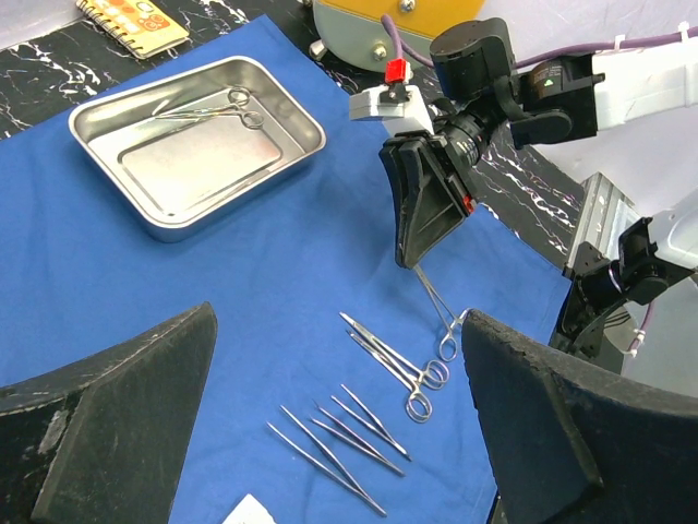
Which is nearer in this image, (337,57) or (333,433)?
(333,433)

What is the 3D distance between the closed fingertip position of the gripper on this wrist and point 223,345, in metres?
0.278

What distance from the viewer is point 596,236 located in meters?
0.728

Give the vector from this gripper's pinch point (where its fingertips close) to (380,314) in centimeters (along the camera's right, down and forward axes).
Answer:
(4.6, 3.7, 33.2)

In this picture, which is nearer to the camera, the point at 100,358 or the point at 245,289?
the point at 100,358

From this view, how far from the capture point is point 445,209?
432mm

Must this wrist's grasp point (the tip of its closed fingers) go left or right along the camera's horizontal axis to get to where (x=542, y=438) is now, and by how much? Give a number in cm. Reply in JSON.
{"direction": "right", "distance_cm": 4.4}

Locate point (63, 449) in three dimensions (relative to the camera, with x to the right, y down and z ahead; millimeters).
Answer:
(-46, 31, 70)

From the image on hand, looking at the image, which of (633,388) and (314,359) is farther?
(314,359)

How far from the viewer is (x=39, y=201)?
1.287 feet

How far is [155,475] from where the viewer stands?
0.104 meters

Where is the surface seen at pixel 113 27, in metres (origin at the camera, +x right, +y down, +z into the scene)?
(-0.273, -0.285, 0.509)

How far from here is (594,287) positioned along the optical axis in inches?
23.86

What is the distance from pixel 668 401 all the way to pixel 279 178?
45.7 centimetres

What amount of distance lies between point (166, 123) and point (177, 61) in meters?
0.102

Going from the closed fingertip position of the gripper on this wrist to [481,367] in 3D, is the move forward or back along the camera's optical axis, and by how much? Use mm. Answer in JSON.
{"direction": "back", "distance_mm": 22}

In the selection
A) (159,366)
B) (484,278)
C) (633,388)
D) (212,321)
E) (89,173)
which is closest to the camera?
(633,388)

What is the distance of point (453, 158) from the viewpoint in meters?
0.408

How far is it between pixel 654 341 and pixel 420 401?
0.463m

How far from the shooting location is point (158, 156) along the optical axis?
46.3cm

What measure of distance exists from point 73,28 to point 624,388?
0.635 meters

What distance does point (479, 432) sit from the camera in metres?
0.461

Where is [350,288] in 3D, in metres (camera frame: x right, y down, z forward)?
(0.011, 0.027, 0.481)

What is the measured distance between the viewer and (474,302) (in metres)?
0.540

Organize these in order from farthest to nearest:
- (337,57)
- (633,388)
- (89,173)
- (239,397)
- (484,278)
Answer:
(337,57)
(484,278)
(89,173)
(239,397)
(633,388)

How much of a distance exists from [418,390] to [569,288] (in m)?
0.321

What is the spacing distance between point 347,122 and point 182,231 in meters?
0.298
